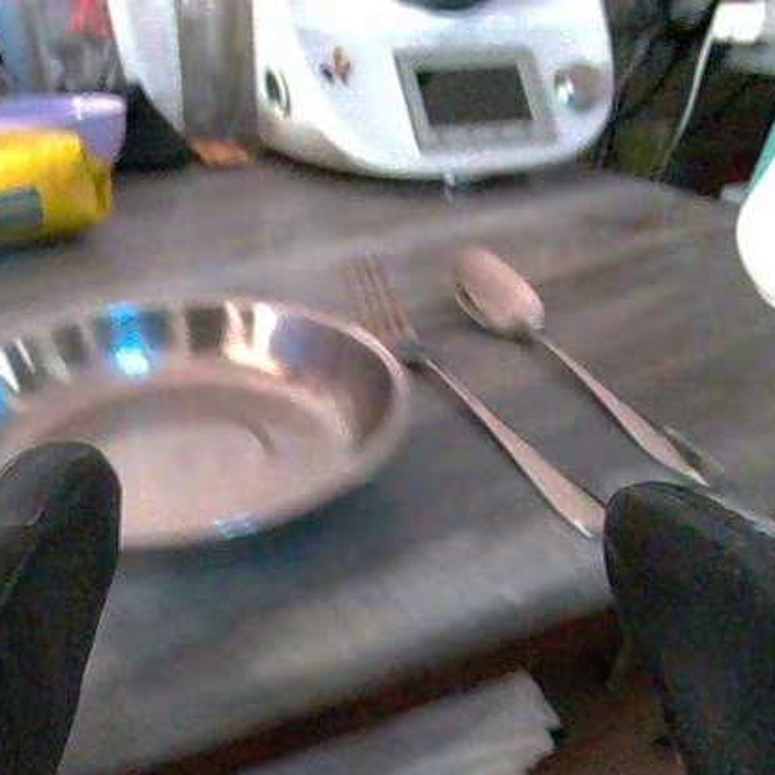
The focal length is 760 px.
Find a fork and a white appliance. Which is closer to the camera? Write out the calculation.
Fork: pixel (382, 313), depth ≈ 36.3 cm
White appliance: pixel (394, 88), depth ≈ 55.9 cm
Depths: 36.3 < 55.9
Answer: fork
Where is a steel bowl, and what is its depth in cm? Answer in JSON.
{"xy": [236, 410], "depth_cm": 28.1}
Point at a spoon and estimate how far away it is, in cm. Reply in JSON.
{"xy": [498, 298], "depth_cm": 35.4}
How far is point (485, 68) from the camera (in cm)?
58.0
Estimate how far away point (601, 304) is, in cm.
37.6
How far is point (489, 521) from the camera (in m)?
0.24
